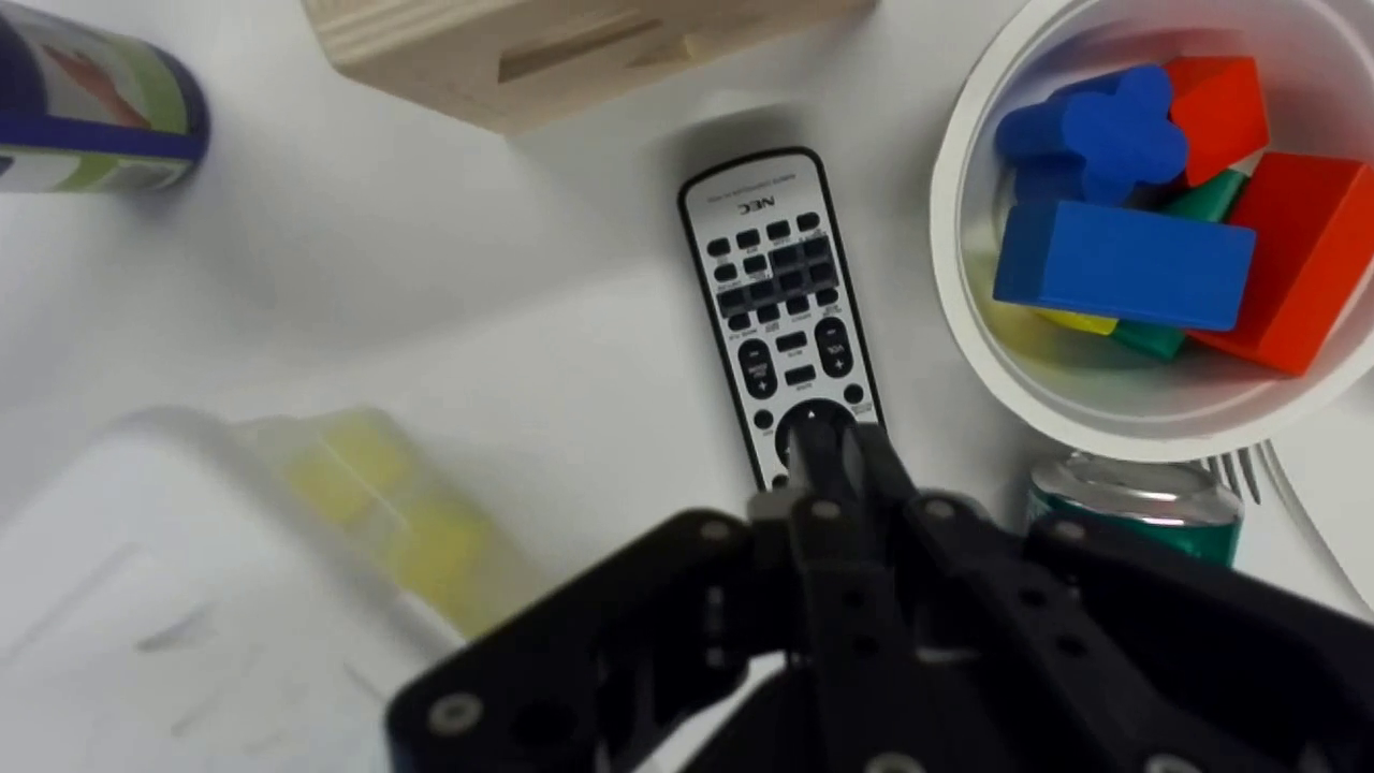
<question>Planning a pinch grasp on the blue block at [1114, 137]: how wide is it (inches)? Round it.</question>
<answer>1 inch</answer>
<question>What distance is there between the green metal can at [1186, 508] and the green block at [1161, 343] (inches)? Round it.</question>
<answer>2 inches</answer>
